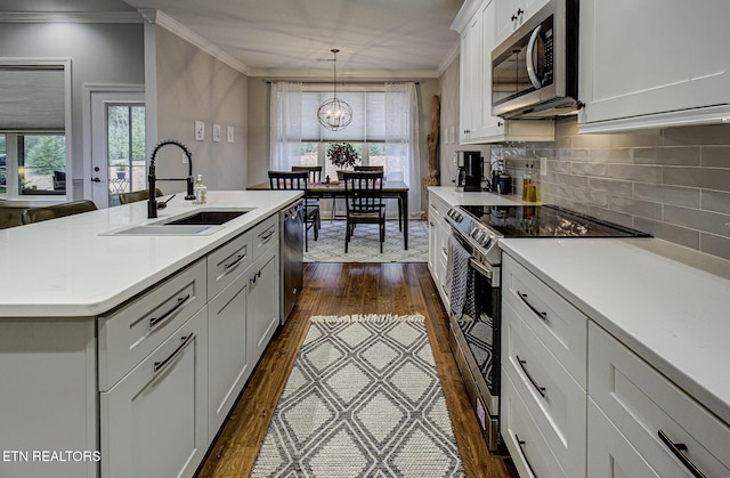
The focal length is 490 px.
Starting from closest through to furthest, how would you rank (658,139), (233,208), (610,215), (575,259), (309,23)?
1. (575,259)
2. (658,139)
3. (610,215)
4. (233,208)
5. (309,23)

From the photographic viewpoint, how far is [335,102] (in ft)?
28.0

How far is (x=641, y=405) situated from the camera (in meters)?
0.86

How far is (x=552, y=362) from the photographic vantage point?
4.29ft

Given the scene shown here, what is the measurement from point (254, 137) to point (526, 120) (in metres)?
6.94

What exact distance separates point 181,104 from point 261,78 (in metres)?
3.31

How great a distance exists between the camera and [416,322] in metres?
3.52

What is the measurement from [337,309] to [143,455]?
8.56 ft

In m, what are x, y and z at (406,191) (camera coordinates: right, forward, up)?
(0.51, 6.05, 0.59)

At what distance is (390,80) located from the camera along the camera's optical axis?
346 inches

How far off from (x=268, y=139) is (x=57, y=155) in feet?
12.5

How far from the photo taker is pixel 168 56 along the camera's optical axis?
5.46m

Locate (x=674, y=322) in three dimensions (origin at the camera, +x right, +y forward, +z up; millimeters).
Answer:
(585, 927, -157)

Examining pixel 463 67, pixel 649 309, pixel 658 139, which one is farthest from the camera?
pixel 463 67

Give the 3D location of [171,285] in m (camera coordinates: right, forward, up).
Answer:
(-0.55, 1.39, -0.13)

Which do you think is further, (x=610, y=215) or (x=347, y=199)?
(x=347, y=199)

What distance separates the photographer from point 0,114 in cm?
564

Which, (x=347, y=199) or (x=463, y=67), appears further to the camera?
(x=347, y=199)

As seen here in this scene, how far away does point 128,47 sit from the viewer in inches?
221

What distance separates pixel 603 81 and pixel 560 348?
902mm

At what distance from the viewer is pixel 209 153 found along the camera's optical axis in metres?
6.91

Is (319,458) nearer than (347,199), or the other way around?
(319,458)

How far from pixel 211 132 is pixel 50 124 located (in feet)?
6.38
